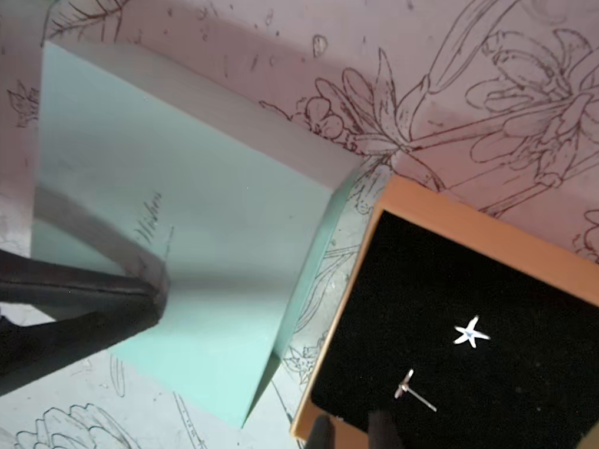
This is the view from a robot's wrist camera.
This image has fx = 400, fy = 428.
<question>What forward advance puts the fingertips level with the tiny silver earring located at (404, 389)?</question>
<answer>35 millimeters</answer>
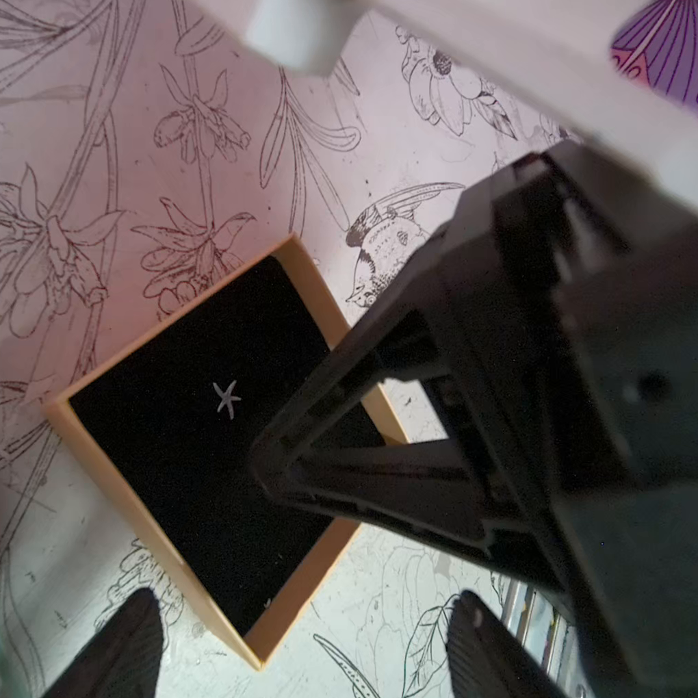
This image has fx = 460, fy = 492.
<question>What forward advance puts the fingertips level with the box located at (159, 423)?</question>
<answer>46 millimeters</answer>
